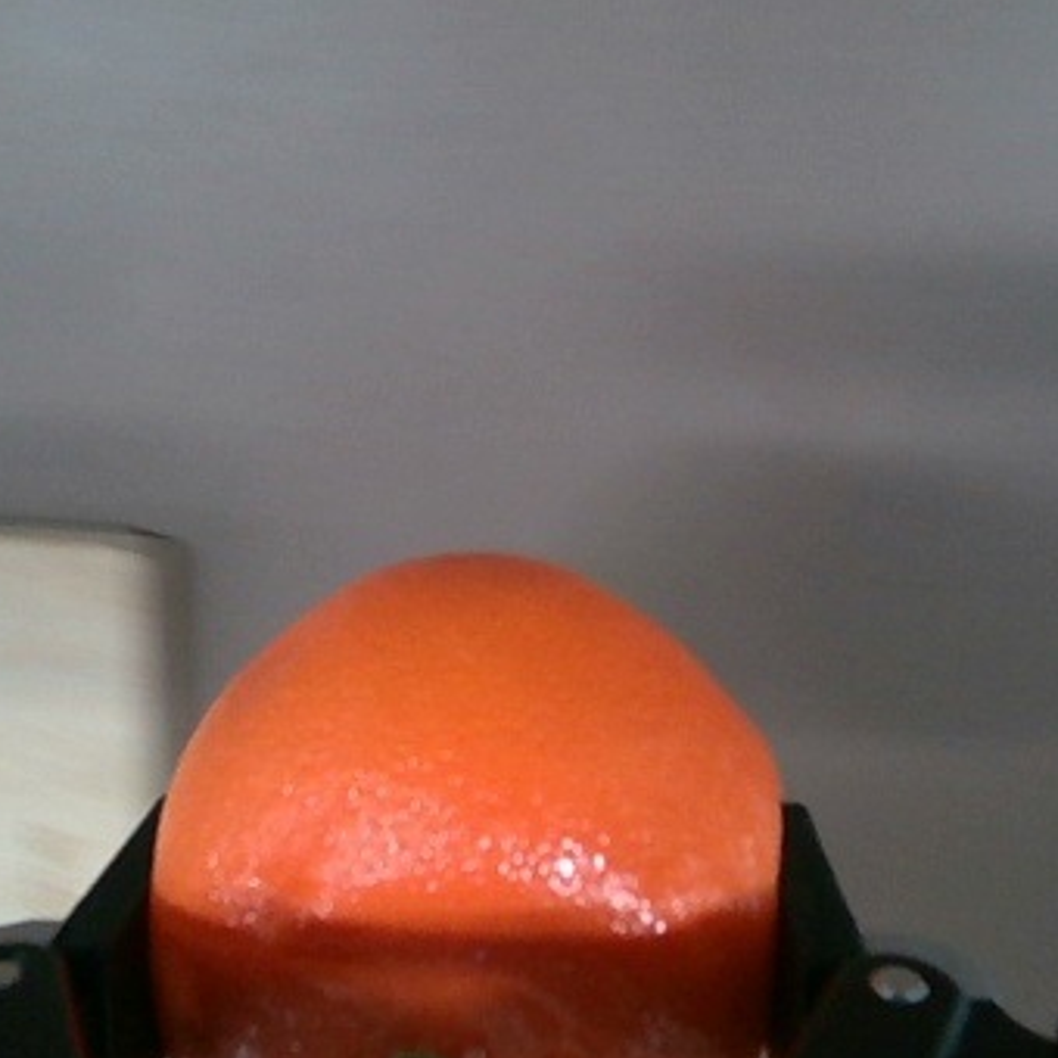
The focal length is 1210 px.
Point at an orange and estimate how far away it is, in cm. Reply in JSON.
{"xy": [468, 851], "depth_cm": 11.8}
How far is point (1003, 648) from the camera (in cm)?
32.8
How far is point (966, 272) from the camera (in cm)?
30.7
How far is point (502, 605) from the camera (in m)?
0.14
